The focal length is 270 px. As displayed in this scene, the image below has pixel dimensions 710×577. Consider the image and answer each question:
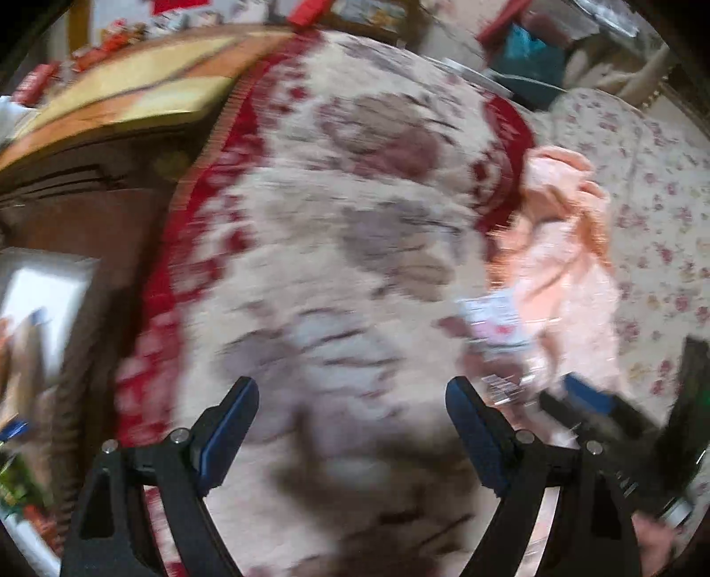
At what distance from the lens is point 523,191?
12.43 inches

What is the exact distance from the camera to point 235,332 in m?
0.187

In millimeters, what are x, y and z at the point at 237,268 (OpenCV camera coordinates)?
(-93, -31, 207)

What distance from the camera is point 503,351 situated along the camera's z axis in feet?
0.725

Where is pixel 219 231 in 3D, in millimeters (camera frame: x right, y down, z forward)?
(-118, -66, 218)

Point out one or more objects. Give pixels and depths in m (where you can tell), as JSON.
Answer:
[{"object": "dark wooden table", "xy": [79, 222]}, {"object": "white packet", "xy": [495, 319], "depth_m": 0.234}, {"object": "grey tray", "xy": [49, 284]}]

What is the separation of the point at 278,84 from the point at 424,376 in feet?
1.287

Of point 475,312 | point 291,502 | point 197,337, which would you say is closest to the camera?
point 291,502

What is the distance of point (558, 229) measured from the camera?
27.3 cm

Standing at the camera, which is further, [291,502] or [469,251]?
[469,251]

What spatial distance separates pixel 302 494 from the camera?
150 millimetres

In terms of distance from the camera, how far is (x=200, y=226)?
21.9 centimetres

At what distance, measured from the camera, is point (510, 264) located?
0.299 meters

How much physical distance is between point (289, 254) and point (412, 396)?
0.500ft

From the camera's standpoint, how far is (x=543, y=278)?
28.4 centimetres

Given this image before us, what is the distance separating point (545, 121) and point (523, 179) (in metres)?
0.364

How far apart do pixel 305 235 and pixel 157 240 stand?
0.482 feet

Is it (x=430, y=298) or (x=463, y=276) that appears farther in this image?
(x=463, y=276)
